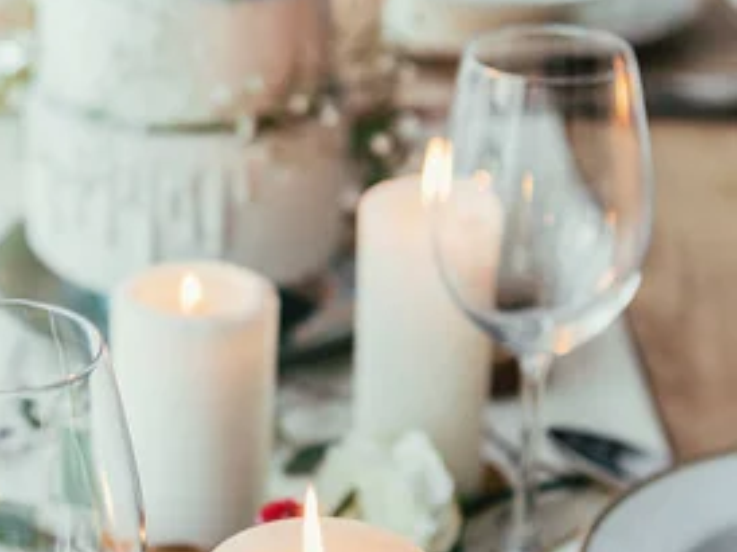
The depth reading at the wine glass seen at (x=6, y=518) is 1.10 m.
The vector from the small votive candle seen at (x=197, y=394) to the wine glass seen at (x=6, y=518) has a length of 0.27 m.
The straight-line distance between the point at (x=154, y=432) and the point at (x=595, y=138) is 0.21 m.
